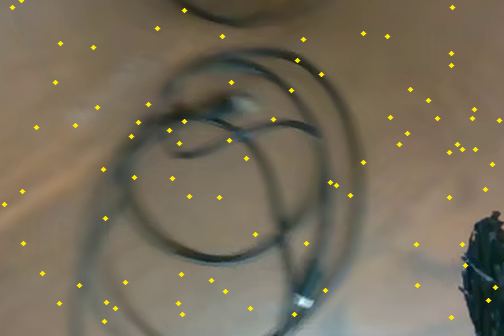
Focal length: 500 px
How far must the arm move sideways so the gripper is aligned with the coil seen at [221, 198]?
0.5 in to the right.
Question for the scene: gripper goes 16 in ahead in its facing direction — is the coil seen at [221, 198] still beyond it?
No.
